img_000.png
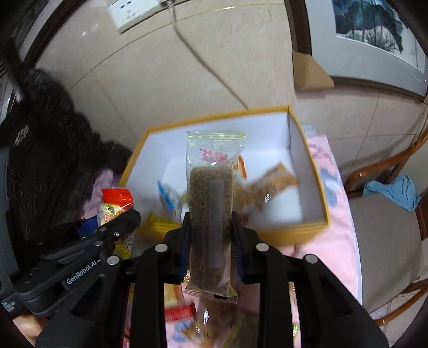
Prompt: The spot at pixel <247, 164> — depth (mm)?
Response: 364

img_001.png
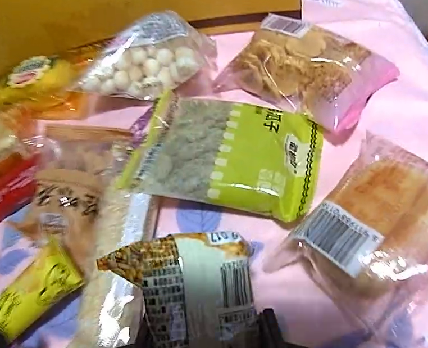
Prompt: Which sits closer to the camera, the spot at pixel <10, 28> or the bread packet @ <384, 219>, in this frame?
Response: bread packet @ <384, 219>

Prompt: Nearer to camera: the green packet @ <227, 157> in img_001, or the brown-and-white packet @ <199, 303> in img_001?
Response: brown-and-white packet

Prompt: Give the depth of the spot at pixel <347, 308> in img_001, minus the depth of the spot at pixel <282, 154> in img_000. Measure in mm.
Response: -210

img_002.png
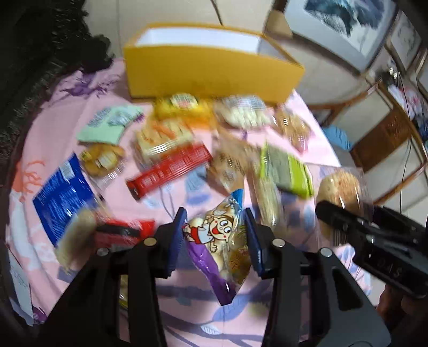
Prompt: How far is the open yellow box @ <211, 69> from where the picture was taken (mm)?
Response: 236

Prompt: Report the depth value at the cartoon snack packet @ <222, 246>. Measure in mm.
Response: 98

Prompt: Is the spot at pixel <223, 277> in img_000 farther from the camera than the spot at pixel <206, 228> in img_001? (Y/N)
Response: N

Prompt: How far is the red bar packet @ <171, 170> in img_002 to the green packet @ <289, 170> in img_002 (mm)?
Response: 169

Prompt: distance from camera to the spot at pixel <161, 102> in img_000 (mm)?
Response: 380

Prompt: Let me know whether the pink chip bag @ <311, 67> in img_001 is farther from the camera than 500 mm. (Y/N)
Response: N

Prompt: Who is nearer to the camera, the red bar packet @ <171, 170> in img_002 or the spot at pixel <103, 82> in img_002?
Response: red bar packet @ <171, 170> in img_002

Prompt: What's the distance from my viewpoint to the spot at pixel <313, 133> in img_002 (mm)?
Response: 322

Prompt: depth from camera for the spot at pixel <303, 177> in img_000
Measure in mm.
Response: 252

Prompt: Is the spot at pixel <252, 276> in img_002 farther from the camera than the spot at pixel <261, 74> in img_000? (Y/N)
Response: N

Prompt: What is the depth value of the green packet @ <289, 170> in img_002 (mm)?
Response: 229

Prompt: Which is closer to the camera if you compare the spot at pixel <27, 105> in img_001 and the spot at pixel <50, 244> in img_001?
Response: spot at pixel <50, 244> in img_001

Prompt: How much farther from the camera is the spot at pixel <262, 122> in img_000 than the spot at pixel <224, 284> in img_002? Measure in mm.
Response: 219

